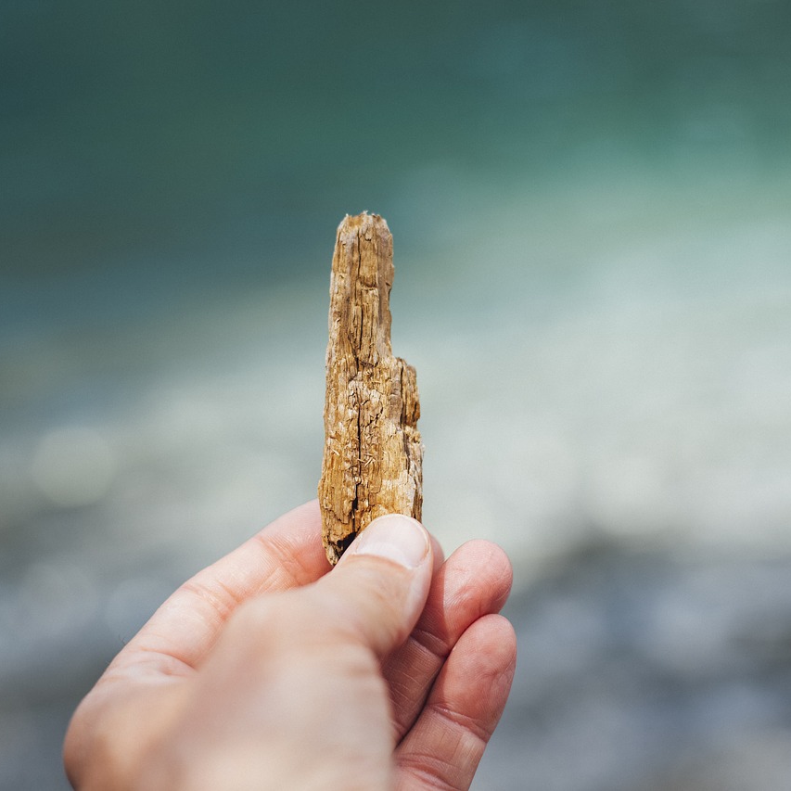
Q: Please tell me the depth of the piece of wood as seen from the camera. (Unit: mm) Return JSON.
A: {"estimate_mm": 208}
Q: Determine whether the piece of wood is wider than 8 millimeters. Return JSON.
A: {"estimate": true}
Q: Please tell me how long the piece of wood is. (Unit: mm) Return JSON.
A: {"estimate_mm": 73}
